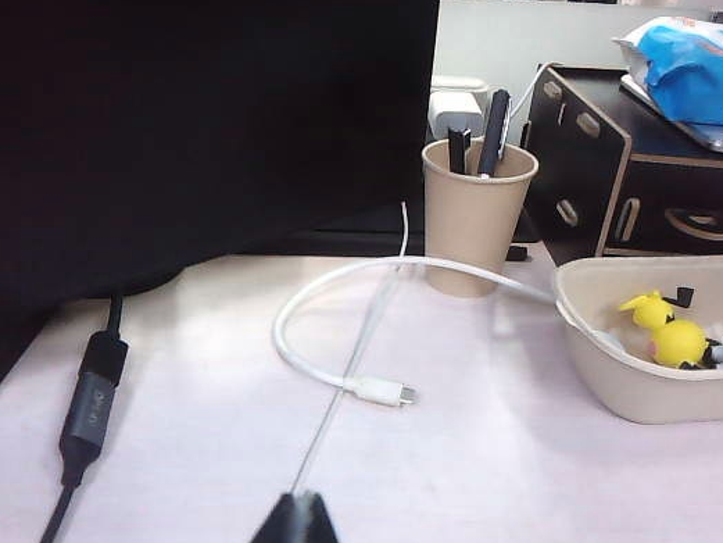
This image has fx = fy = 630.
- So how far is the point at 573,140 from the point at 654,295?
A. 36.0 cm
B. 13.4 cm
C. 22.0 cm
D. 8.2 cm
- B
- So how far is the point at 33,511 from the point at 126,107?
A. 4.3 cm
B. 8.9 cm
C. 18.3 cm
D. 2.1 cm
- C
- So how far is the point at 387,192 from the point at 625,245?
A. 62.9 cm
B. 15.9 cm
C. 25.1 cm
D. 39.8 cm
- B
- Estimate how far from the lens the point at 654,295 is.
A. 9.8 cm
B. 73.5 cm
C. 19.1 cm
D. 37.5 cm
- D
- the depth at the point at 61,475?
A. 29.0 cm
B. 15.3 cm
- A
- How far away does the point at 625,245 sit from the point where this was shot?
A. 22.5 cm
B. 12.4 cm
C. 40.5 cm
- C
